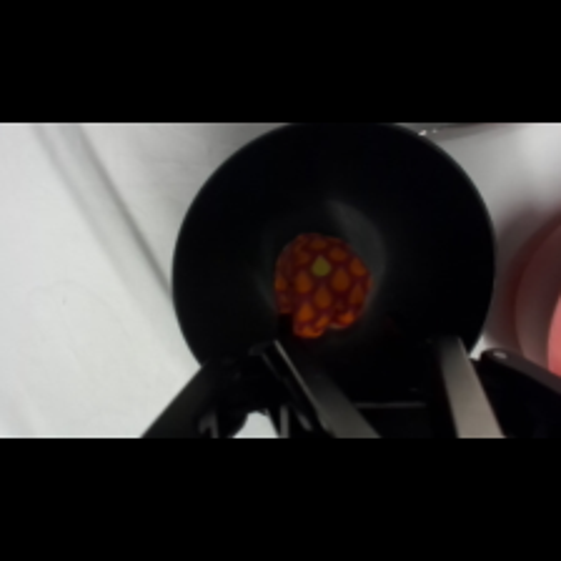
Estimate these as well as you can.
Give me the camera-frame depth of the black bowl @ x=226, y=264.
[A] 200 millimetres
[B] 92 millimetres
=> A
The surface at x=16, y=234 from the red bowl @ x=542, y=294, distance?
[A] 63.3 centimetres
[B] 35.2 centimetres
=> B
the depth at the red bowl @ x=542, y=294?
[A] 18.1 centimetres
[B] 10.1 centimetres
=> A
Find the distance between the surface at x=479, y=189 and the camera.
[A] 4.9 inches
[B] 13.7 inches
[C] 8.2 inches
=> C
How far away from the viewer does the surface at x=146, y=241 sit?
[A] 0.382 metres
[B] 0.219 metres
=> B
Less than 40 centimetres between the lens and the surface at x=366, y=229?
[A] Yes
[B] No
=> A
